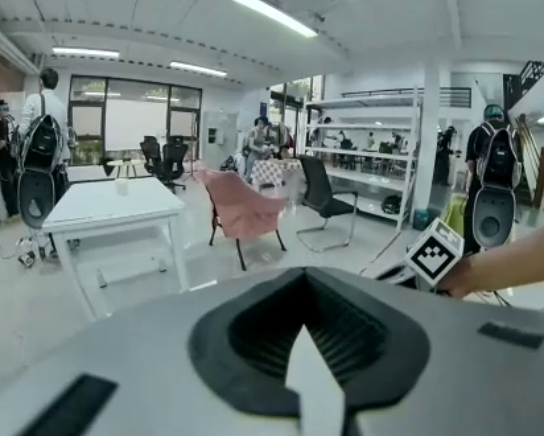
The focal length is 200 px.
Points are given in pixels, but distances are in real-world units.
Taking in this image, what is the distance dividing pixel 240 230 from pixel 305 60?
3160 millimetres

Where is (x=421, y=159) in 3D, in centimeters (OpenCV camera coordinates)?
(179.6, -63.9, 189.1)

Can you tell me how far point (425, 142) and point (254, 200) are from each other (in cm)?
213.5

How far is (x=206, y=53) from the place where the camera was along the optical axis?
2.500 meters

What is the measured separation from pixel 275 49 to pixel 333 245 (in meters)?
3.002

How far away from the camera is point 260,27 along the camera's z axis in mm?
1782

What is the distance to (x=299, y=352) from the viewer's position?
34.69 inches

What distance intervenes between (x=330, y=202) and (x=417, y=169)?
4.623 feet

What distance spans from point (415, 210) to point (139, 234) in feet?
8.335

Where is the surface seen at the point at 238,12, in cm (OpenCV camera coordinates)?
(-48.0, -225.5, 149.2)

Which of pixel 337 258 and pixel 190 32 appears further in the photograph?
pixel 190 32

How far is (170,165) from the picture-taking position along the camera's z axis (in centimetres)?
302.4

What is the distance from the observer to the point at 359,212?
8.469 feet

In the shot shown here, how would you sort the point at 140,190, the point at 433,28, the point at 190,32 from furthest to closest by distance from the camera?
the point at 190,32 → the point at 433,28 → the point at 140,190

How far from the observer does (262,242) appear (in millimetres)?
1862

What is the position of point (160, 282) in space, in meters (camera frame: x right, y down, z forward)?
(-0.752, 0.452, 1.297)

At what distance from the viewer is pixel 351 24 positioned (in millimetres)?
1465

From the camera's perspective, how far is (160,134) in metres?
3.681

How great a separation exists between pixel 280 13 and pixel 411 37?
5.742 feet

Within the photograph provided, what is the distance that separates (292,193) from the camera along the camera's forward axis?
2.873 metres

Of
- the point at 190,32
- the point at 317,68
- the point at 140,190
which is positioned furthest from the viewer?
the point at 317,68

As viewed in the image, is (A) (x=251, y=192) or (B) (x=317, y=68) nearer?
(A) (x=251, y=192)
